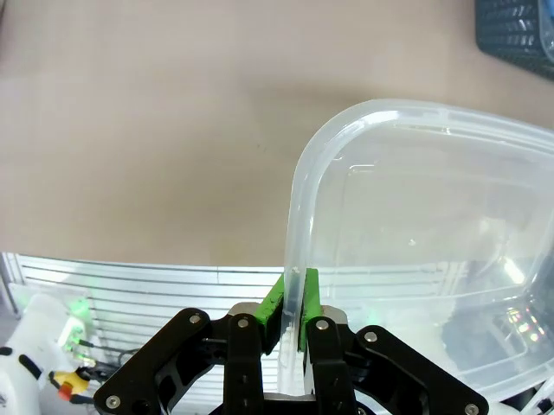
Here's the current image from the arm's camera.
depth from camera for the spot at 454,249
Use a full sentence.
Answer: The camera sees the spot at 454,249 at a depth of 0.229 metres.
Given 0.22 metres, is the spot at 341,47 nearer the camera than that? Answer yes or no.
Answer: no
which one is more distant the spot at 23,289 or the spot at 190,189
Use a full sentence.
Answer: Between the spot at 23,289 and the spot at 190,189, the greater distance from the camera belongs to the spot at 23,289.
